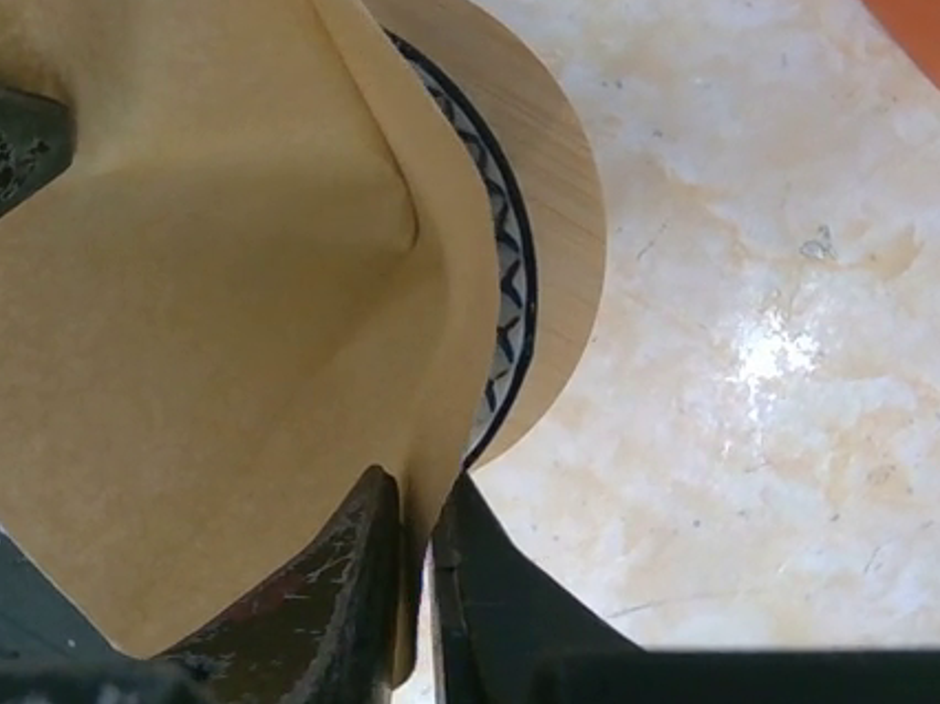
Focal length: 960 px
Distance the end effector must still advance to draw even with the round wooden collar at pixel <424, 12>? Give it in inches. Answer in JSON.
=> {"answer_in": 3.9}
